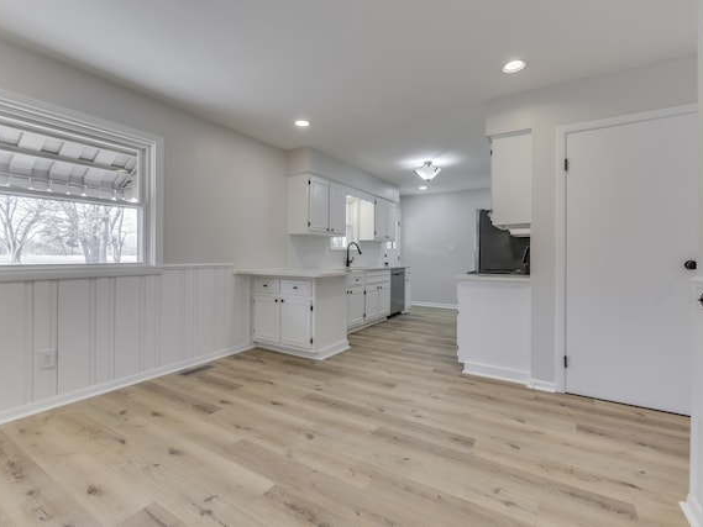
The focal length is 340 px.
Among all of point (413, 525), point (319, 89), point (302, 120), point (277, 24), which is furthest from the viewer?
point (302, 120)

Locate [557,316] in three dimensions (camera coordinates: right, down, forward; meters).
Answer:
(1.62, 0.42, 2.73)

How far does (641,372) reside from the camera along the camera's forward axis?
2478mm

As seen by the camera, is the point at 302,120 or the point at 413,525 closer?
the point at 413,525

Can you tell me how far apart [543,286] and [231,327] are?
3030mm

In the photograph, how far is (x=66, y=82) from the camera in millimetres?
2414

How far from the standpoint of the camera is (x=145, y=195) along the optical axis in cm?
295

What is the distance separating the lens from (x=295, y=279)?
11.8 ft

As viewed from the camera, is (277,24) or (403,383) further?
(403,383)

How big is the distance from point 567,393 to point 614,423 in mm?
473

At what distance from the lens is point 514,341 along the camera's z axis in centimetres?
295

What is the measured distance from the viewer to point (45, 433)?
199cm

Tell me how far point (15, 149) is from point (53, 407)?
1800 millimetres

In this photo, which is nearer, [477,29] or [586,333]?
[477,29]

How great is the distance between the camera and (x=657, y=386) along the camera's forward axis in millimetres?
2439

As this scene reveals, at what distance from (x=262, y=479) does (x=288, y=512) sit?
26cm

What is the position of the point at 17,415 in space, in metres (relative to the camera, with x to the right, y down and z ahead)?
(-2.19, 1.00, 2.17)

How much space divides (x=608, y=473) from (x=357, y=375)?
184 cm

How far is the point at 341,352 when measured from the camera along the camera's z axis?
3.83 metres

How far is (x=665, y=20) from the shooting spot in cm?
199

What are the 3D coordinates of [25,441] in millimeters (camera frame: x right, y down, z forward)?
(-1875, 1022, 1906)

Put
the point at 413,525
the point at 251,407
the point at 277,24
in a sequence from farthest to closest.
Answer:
the point at 251,407, the point at 277,24, the point at 413,525

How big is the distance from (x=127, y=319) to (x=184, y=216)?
3.43 feet
